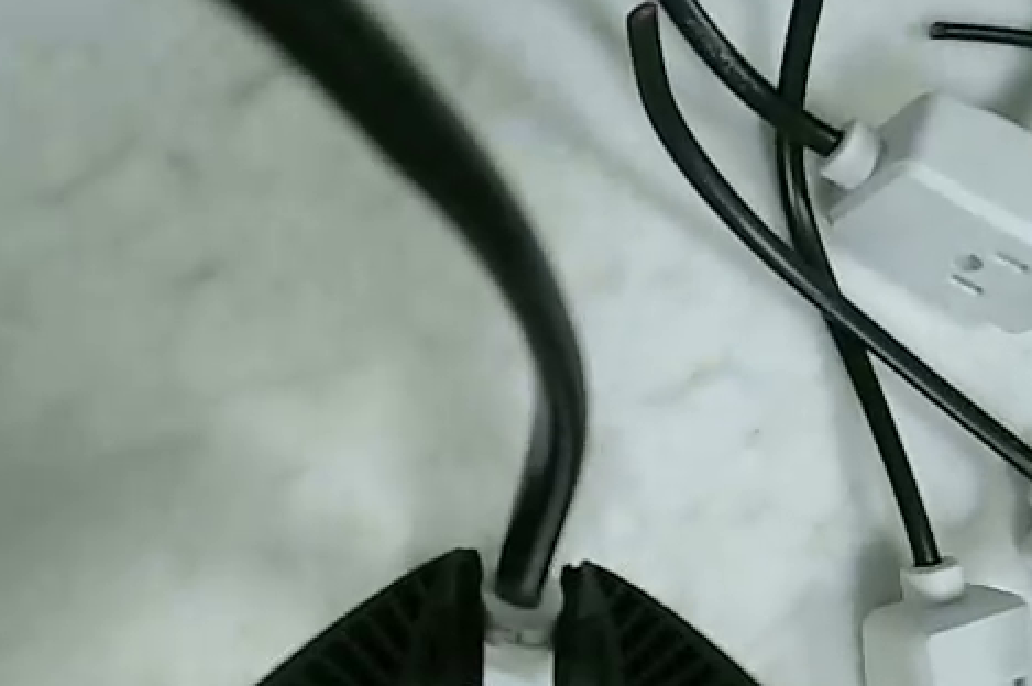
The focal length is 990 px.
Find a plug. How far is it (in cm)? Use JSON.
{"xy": [960, 207], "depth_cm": 16.6}
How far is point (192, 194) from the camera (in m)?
0.160
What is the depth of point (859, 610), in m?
0.192
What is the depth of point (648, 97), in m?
0.157
